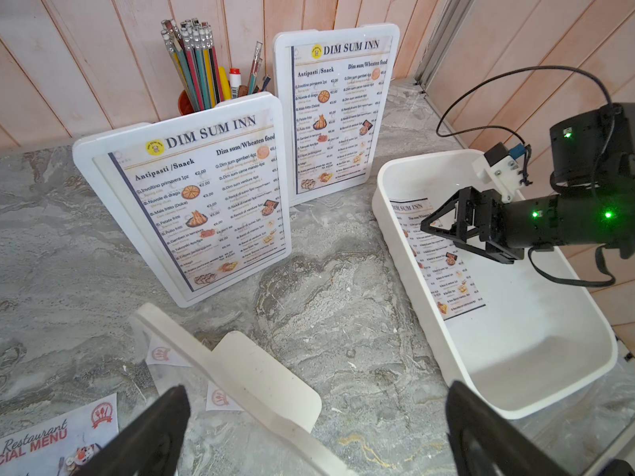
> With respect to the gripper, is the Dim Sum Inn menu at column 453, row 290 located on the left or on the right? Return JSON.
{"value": "right"}
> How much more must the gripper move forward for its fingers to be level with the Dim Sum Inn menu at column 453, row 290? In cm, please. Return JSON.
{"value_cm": 28.3}
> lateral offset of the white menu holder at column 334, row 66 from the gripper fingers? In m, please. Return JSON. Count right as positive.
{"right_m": 0.022}
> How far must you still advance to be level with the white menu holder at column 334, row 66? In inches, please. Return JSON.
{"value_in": 12.2}
